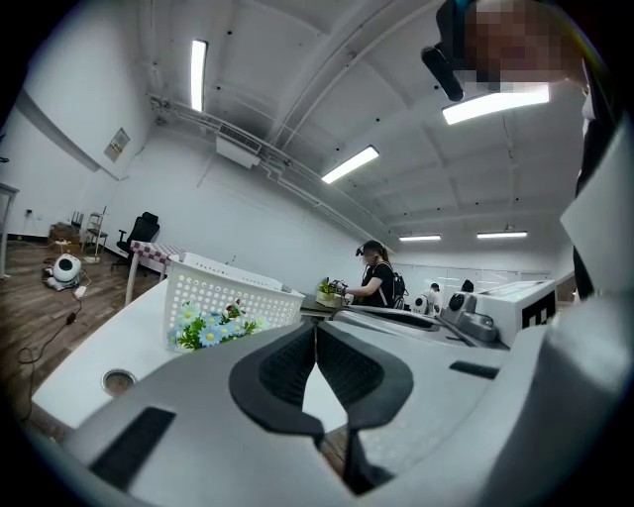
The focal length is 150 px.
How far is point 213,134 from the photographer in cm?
259.5

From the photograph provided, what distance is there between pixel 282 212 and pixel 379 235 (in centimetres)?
368.8

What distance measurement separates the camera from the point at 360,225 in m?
4.822

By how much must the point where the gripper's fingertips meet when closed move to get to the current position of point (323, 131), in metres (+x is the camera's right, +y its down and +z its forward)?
(0.132, -2.408, 2.359)

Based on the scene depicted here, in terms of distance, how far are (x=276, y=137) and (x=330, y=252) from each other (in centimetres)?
326.0

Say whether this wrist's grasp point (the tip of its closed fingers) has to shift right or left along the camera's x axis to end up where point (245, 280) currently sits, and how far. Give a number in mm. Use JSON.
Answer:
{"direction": "left", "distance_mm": 280}

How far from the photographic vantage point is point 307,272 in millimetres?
4081

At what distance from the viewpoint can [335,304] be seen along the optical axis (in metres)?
1.650

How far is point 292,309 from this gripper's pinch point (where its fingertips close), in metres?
0.309

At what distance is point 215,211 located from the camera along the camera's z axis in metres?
2.852

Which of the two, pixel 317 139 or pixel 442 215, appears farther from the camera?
pixel 442 215

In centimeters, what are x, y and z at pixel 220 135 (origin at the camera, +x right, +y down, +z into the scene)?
(-182.2, -221.1, 212.5)

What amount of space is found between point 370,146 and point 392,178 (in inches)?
75.54

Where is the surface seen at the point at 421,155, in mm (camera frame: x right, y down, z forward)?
(2099, -1904, 2323)

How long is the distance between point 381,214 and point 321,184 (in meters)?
2.522

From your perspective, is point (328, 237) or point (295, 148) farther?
point (328, 237)

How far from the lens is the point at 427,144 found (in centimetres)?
202.3

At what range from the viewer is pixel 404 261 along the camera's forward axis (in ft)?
16.836

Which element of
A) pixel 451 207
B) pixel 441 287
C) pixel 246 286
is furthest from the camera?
pixel 441 287

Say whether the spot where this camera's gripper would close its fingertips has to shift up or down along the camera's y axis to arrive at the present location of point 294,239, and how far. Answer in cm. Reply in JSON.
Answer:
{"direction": "up", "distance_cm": 36.6}

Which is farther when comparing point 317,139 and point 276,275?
point 276,275

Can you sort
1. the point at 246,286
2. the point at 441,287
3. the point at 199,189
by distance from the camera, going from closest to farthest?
the point at 246,286, the point at 199,189, the point at 441,287

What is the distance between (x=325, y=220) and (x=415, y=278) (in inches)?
145.30

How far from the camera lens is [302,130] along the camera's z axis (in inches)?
99.32

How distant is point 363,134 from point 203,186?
11.344ft

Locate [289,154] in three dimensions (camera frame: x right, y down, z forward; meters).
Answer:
(-0.655, -2.381, 3.297)

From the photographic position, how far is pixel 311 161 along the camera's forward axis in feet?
11.218
